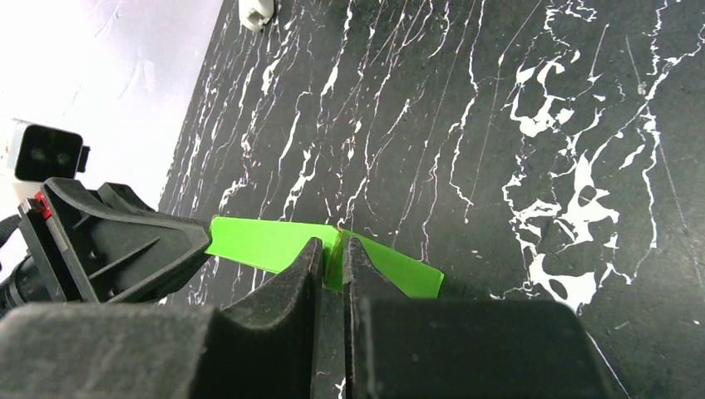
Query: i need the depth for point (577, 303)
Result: About 15.2cm from the camera.
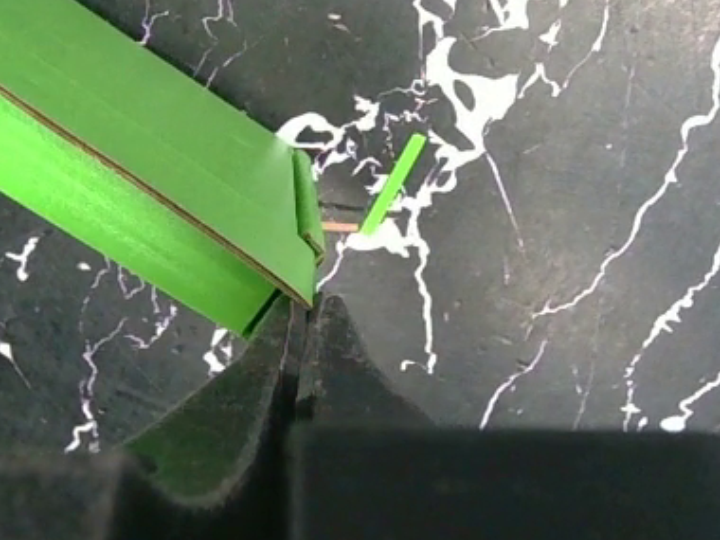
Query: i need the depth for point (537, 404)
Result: About 26.8cm from the camera.
